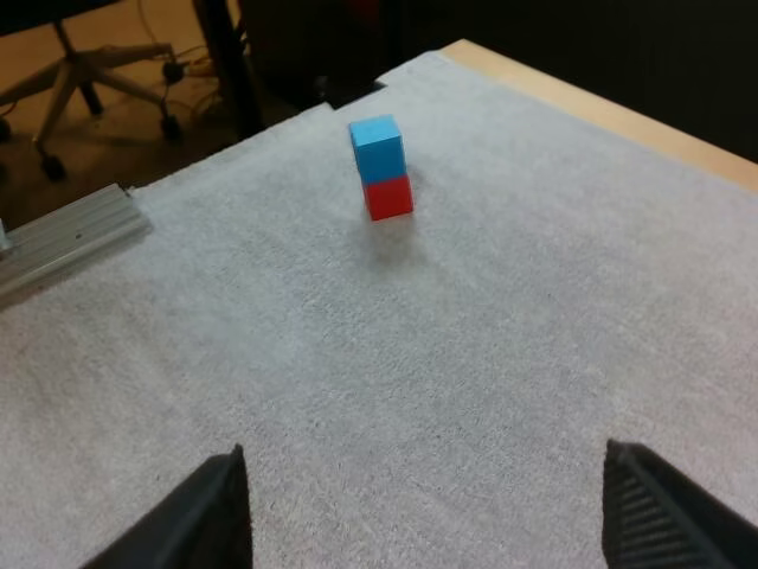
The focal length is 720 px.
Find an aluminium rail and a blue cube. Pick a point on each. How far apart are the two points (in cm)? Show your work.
Aluminium rail: pixel (71, 237), depth ≈ 66.7 cm
Blue cube: pixel (378, 145), depth ≈ 59.5 cm
Difference in the image plane ≈ 29.1 cm
Depth difference = 66.7 - 59.5 = 7.2 cm
Distance = √(difference in the image plane² + depth difference²) = √(29.1² + 7.2²) = 30.0 cm
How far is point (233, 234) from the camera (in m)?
0.66
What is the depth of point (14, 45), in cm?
264.7
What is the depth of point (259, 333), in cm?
56.3
